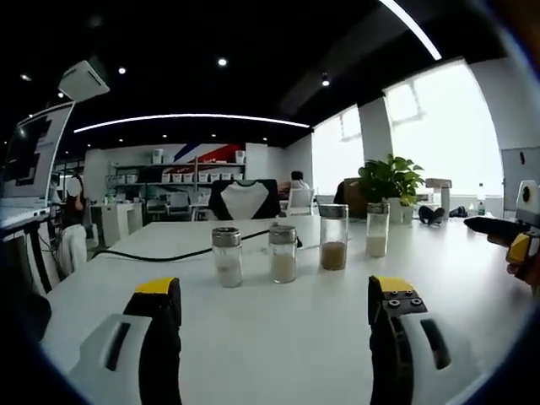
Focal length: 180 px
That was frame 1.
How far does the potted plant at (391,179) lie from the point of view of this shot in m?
0.77 metres
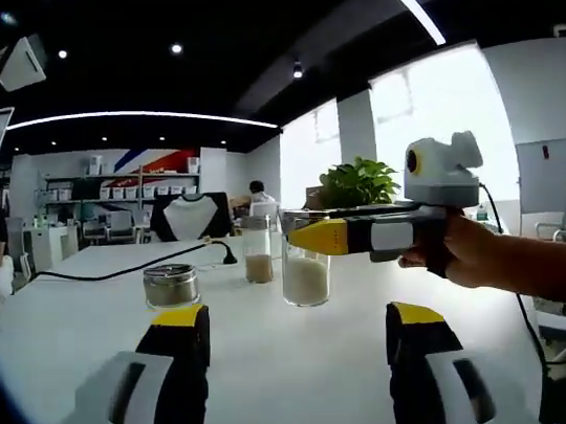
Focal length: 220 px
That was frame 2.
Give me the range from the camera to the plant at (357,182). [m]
0.93 metres
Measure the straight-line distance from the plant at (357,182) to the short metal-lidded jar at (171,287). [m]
0.91 metres
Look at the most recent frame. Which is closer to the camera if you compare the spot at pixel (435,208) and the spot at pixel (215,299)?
the spot at pixel (435,208)
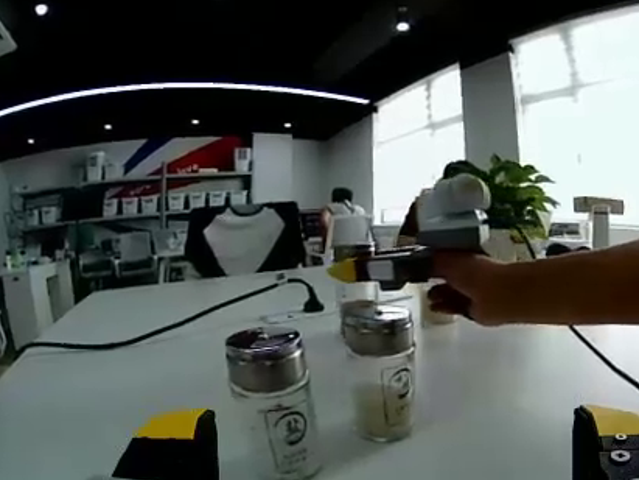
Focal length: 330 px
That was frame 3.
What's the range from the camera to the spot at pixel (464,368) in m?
0.28 metres
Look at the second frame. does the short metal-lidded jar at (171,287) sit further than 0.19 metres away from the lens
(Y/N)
N
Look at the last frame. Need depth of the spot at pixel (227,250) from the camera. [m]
1.20 metres
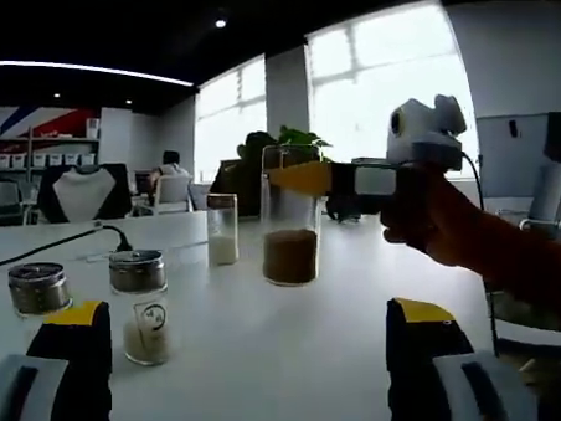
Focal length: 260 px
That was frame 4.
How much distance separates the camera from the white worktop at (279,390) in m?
0.15 metres
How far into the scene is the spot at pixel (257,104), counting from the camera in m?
3.27 metres
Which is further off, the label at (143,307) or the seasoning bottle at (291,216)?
the seasoning bottle
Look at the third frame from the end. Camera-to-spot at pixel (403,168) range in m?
2.28 metres
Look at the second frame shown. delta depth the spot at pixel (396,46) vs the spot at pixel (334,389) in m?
1.76 metres
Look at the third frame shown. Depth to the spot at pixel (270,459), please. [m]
0.15 metres
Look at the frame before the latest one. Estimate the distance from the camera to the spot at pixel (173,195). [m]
4.59 metres
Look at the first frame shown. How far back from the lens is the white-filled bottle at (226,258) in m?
0.25 metres
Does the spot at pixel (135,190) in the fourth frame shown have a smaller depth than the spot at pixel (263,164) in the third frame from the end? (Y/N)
Y
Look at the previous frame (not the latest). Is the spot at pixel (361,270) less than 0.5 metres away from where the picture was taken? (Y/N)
Y
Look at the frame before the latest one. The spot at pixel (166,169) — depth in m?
4.42 metres
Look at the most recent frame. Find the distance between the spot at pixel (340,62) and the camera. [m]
2.43 metres
